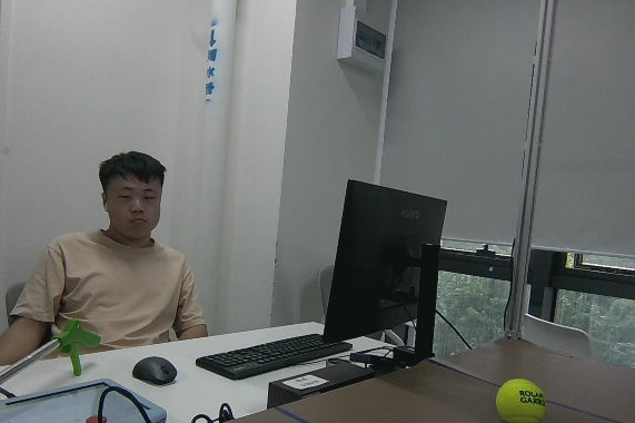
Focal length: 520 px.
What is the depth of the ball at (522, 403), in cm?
69.7
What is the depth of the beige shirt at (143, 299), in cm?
159.5
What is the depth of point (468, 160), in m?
2.557
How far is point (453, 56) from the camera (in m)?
2.603
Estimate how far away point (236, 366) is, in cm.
117.0
